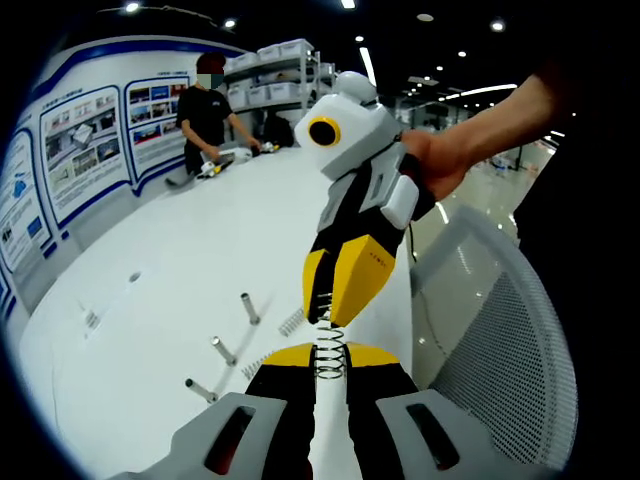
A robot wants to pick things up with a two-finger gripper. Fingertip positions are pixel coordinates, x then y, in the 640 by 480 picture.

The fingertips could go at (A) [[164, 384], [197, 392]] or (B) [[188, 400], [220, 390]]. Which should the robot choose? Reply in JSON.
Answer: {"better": "B", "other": "finger_hits_object"}

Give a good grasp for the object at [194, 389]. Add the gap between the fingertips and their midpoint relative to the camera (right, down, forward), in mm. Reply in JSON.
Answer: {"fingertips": [[196, 402], [209, 381]], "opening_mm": 33, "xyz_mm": [-139, 168, 168]}

